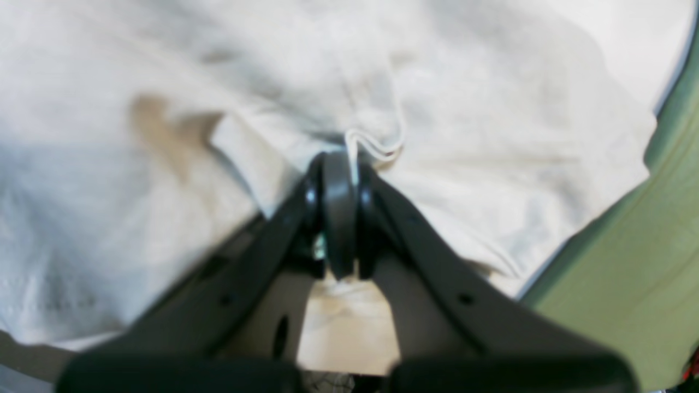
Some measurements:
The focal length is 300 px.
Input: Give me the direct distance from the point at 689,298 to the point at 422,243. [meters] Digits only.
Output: 0.326
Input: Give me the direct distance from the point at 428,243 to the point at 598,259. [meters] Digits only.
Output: 0.181
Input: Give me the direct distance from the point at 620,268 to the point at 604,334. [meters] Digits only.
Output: 0.072
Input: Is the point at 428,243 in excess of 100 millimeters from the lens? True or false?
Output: False.
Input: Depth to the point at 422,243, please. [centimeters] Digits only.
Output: 7.5
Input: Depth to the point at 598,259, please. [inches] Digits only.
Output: 7.4
